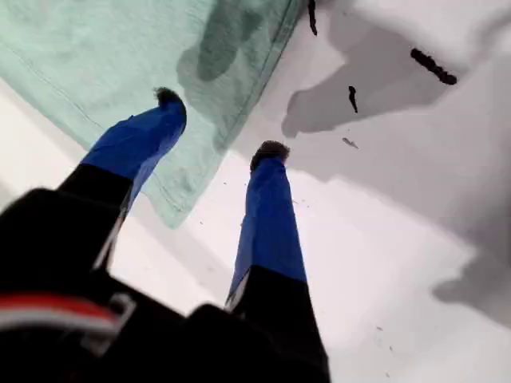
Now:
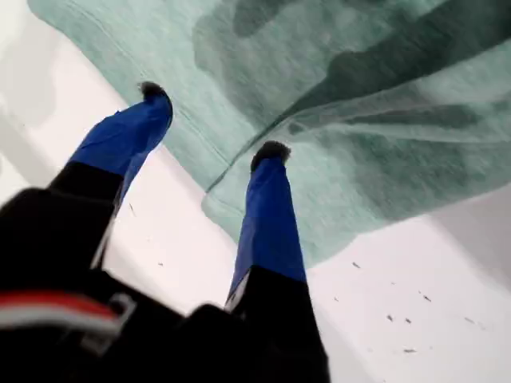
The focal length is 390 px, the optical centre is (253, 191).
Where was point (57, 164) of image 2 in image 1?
[8, 177]
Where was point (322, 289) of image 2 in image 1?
[218, 237]
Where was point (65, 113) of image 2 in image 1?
out of view
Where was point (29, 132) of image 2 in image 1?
out of view
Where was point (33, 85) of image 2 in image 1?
out of view
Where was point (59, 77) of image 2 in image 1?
out of view
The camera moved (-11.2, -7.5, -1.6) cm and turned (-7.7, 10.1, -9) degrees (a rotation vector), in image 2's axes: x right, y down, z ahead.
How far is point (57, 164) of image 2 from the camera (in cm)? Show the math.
In image 1: (8, 177)
Lens distortion: small
With the camera's turn undone = (8, 177) rotated by (7.7, -10.1, 9) degrees = (-97, 67)
Shift in x = -97 − 57 = -154 px
Pixels from centre = -97 − 253 = -350 px
Depth = (focal length × move right − pixels from centre × move ahead) / shift = (390 × (-11.2) − (-350) × (-1.6)) / (-154) = (-4368 − 560) / (-154) = -4928 / (-154) = 32.0 cm
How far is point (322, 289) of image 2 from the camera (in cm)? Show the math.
In image 1: (218, 237)
Lens distortion: small
With the camera's turn undone = (218, 237) rotated by (7.7, -10.1, 9) degrees = (145, 173)
Shift in x = 145 − 322 = -177 px
Pixels from centre = 145 − 253 = -108 px
Depth = (focal length × move right − pixels from centre × move ahead) / shift = (390 × (-11.2) − (-108) × (-1.6)) / (-177) = (-4368 − 172.8) / (-177) = -4540.8 / (-177) = 25.7 cm
